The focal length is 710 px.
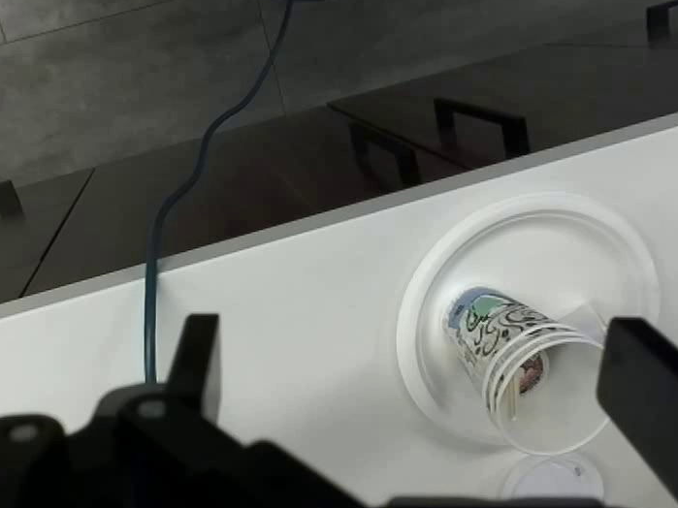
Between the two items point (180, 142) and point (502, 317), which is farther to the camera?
point (180, 142)

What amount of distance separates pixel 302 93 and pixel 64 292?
97.2 cm

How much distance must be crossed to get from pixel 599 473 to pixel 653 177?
275mm

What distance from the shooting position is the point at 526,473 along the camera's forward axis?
0.66 metres

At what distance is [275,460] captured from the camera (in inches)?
3.74

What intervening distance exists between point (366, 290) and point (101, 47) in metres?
1.00

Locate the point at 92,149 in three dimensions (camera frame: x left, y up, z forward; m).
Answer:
(0.495, 0.210, 1.394)

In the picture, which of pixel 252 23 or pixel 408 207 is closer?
pixel 408 207

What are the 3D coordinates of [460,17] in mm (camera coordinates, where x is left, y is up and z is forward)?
(-238, 470, 1449)

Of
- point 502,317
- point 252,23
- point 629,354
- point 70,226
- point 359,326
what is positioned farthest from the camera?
point 252,23

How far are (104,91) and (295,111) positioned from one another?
381mm

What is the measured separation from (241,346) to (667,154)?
38.2cm

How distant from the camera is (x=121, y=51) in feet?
4.46

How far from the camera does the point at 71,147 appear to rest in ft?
4.55

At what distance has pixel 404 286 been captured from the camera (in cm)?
58.9

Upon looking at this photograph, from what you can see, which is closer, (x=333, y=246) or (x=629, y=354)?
(x=629, y=354)

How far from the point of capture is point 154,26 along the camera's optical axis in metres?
1.36

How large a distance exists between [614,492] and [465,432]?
17.3 centimetres

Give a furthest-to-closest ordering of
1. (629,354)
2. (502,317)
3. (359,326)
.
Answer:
(359,326), (502,317), (629,354)

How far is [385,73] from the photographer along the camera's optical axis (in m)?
1.45

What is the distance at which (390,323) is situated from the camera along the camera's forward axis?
597 millimetres

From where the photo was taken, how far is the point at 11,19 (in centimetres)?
130.7

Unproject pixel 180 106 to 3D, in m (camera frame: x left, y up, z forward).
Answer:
(0.318, 0.297, 1.406)
